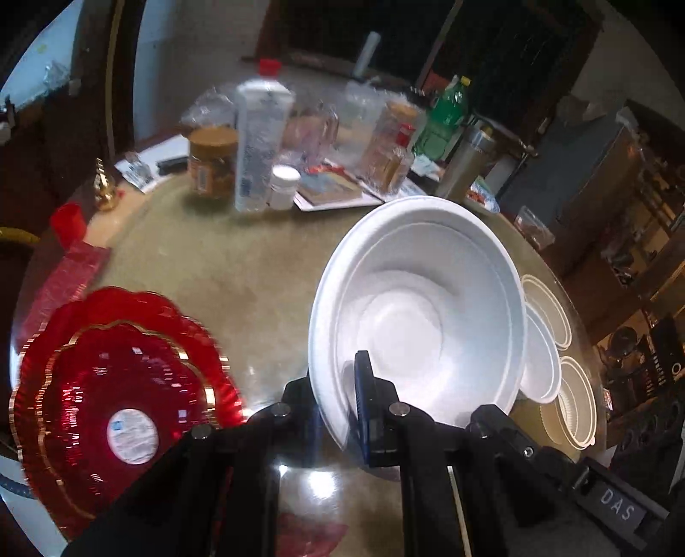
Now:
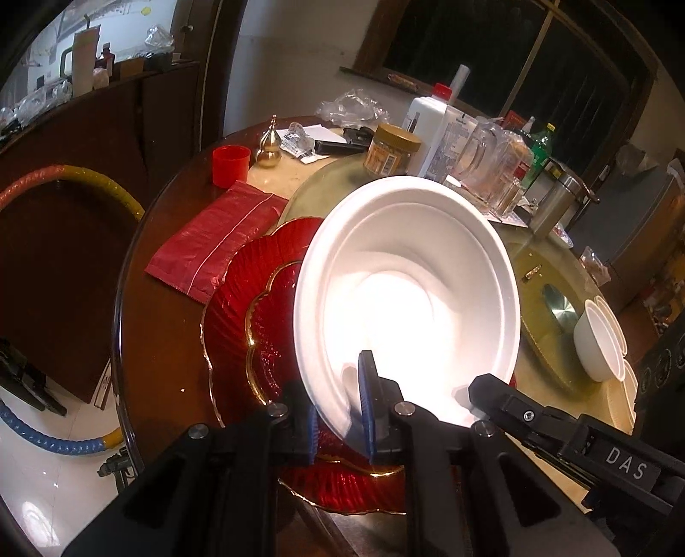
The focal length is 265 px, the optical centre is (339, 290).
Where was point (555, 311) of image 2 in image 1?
hidden
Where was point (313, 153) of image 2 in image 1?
[154, 178]
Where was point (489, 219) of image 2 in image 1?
[360, 203]
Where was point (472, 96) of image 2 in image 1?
[390, 63]
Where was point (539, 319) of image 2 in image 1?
hidden
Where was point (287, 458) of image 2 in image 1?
on the gripper
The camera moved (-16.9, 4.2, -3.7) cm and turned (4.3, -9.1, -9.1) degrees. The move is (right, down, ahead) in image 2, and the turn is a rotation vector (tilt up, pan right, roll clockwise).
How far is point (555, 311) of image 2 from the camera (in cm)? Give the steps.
Same point in image 1: hidden, so can't triangulate
Depth: about 32.7 cm
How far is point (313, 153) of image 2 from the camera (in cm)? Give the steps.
Same point in image 1: (154, 178)
Lens distortion: too large to triangulate
Depth: about 42.1 cm
